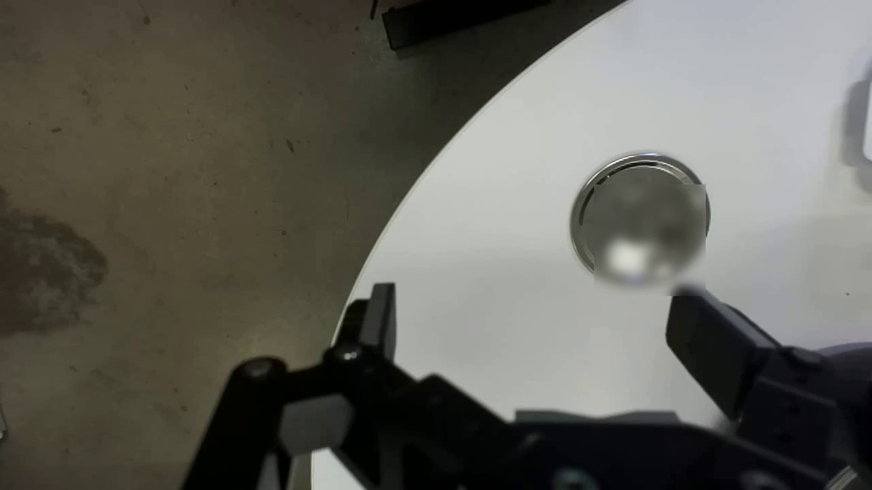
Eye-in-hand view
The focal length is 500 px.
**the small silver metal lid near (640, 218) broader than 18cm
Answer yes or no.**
No.

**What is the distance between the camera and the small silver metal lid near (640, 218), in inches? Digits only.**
14.9

